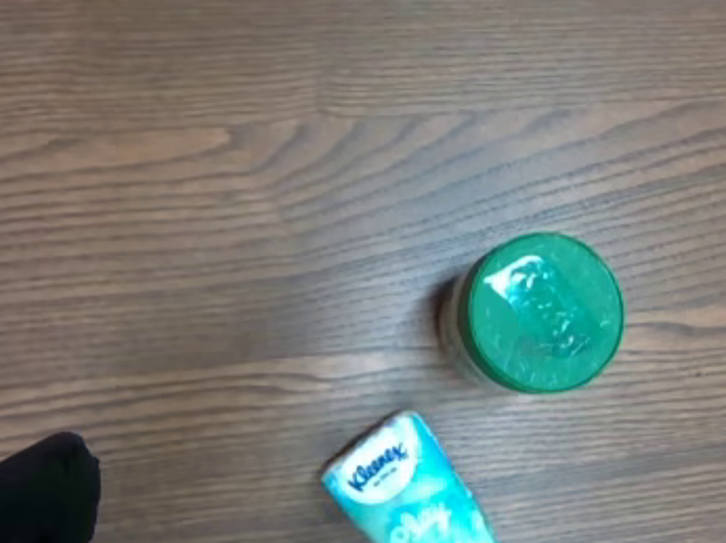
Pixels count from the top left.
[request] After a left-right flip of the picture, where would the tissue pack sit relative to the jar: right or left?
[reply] Right.
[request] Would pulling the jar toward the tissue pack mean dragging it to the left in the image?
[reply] Yes.
